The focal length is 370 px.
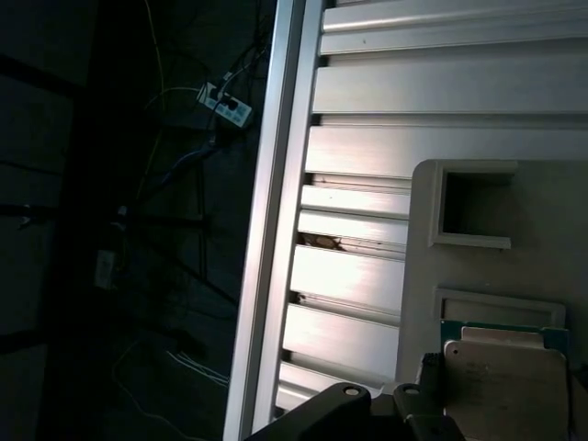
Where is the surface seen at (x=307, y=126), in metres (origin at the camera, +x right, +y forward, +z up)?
(0.008, 0.219, 0.060)

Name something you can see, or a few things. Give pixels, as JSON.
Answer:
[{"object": "chip", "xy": [503, 377]}]

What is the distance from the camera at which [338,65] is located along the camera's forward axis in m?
0.218

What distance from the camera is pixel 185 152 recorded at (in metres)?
1.069

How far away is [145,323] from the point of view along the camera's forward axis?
1.086m

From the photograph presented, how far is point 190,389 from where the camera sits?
41.66 inches

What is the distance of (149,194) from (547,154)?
3.555ft

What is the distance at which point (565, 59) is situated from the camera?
0.606ft

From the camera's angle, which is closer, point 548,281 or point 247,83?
point 548,281

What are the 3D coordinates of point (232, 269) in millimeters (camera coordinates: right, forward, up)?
(-168, 1008, -121)

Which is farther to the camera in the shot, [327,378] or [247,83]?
[247,83]

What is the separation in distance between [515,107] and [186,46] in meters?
1.082

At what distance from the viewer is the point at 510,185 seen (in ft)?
0.505

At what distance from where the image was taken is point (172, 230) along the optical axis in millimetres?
1061

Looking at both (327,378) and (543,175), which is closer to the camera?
(543,175)

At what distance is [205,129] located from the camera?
41.12 inches

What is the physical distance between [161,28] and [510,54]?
3.801 ft

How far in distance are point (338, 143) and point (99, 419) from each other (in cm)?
135.2
